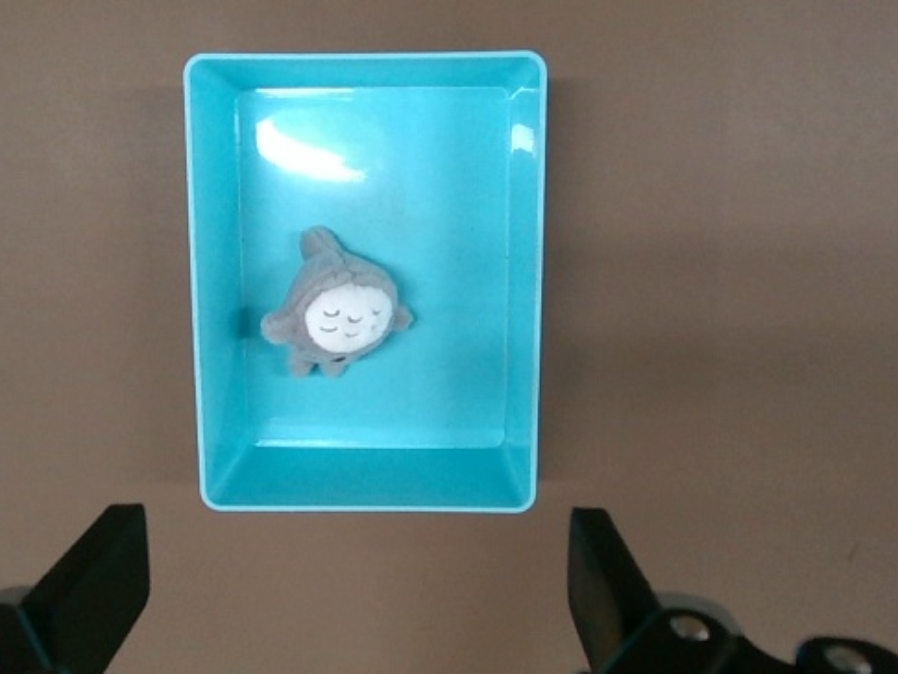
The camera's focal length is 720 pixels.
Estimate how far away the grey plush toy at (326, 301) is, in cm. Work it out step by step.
Actual span ≈ 9.5 cm
Opposite edges: (271, 343), (373, 266)
Span in pixels = √((373 − 271)² + (343 − 266)²) = 128 px
Distance from the camera = focal length × actual span / span in pixels = 720 × 9.5 / 128 = 53.4 cm
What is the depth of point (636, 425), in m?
0.609
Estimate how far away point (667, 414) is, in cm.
60.7
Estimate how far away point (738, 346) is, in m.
0.598
